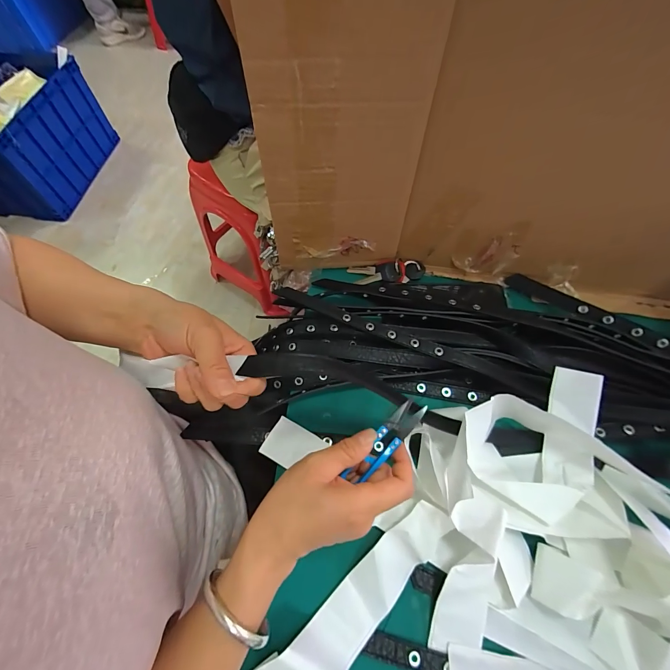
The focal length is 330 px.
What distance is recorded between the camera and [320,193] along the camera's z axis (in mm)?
371

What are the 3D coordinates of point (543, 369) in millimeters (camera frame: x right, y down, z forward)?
(240, 40, 376)

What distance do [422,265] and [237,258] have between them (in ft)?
3.42

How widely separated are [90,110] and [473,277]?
176.9cm

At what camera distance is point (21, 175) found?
1.18 metres

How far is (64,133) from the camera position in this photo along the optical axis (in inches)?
51.13

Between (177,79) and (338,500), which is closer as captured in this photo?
(338,500)

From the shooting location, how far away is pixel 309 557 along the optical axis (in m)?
0.33

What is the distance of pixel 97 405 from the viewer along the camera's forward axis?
0.22m

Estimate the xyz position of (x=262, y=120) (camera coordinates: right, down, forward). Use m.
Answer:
(-0.068, -0.201, 0.306)

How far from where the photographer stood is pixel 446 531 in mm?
320

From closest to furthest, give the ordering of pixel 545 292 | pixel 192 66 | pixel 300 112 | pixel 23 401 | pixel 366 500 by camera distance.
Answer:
pixel 23 401, pixel 366 500, pixel 300 112, pixel 545 292, pixel 192 66

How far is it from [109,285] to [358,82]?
0.29m

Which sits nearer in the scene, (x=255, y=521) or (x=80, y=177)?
(x=255, y=521)

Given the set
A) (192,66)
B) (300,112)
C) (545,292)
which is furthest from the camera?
(192,66)

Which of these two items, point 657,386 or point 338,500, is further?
point 657,386

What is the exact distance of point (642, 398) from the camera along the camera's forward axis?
0.36 m

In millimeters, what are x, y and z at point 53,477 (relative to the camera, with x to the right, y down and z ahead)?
(-157, 80, 183)

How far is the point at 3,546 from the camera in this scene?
15.4 cm

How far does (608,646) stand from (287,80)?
557 millimetres

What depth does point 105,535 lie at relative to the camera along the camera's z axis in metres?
0.20

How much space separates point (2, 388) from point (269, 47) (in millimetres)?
302

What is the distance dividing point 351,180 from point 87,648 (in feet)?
1.35
